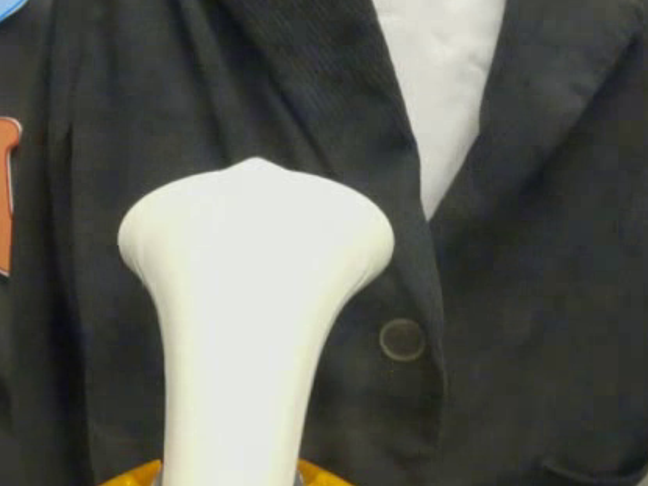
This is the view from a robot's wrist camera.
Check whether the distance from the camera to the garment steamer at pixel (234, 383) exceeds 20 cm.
no
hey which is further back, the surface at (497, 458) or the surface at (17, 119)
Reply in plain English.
Farther: the surface at (17, 119)
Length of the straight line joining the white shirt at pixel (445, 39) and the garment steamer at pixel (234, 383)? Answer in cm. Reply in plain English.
Roughly 20.1 cm.
